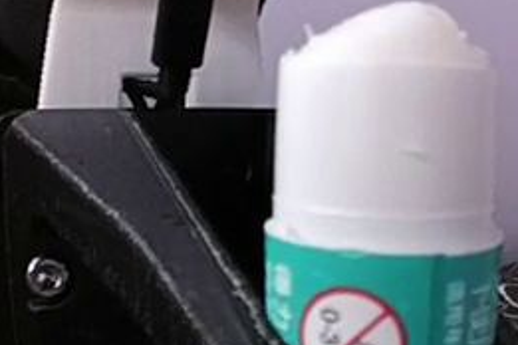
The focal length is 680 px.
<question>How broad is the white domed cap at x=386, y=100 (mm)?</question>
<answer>About 20mm</answer>
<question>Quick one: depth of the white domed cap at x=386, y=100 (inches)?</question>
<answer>About 2.3in</answer>
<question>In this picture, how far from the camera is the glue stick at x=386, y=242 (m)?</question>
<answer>About 0.058m</answer>
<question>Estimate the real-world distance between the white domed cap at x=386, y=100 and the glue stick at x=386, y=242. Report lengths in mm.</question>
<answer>About 12mm</answer>
